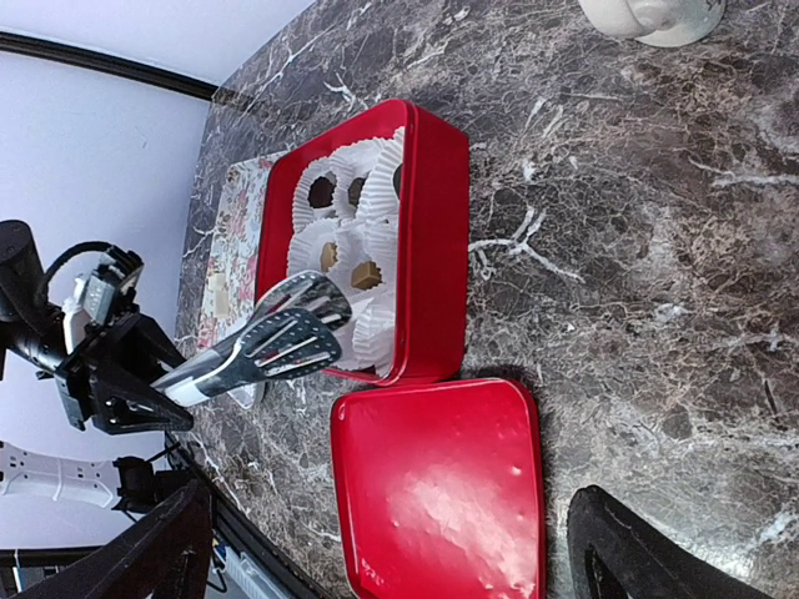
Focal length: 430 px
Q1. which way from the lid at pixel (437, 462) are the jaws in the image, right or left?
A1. left

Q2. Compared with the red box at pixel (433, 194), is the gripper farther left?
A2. yes

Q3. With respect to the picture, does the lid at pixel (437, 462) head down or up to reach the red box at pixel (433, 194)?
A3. up

